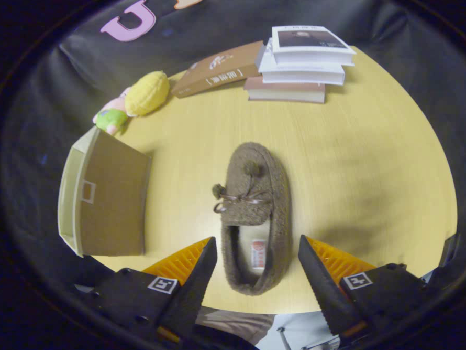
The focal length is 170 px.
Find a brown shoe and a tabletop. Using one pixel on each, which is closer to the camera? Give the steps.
Brown shoe: pixel (257, 210), depth ≈ 18.5 cm
Tabletop: pixel (365, 152), depth ≈ 24.3 cm
Depths: 18.5 < 24.3
Answer: brown shoe
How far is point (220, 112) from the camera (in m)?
0.36
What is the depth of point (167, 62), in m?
0.58
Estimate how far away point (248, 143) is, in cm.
24.5
